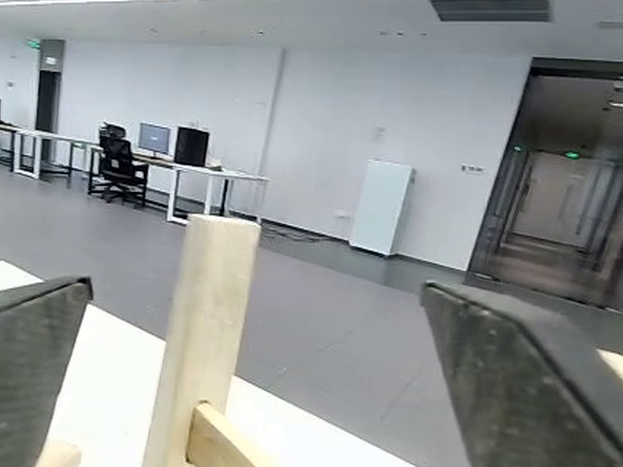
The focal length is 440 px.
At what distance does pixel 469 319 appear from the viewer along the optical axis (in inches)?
3.36

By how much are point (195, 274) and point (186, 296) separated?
0.01 meters

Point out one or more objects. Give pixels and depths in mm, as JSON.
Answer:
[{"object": "upright leg", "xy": [188, 382], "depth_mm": 197}]

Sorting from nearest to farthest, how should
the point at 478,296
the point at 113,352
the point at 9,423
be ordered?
the point at 9,423 < the point at 478,296 < the point at 113,352

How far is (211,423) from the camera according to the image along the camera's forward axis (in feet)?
0.63

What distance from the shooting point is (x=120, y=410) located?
0.40 meters

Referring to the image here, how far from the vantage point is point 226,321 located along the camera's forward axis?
212 millimetres

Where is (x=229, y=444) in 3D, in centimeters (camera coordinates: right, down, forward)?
(-3.5, 9.1, 18.4)

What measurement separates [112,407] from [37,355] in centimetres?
39.2

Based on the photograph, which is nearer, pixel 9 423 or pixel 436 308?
pixel 9 423

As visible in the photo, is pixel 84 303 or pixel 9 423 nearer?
pixel 9 423

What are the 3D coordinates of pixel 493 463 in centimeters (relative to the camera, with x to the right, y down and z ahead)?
(3.0, 3.8, 7.6)

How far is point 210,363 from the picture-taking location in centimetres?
20.6

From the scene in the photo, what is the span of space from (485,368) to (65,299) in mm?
78

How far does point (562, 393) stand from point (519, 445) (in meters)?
0.01

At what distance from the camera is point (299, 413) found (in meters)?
0.48

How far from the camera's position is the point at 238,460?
17.9 centimetres

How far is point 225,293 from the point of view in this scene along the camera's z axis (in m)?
0.21
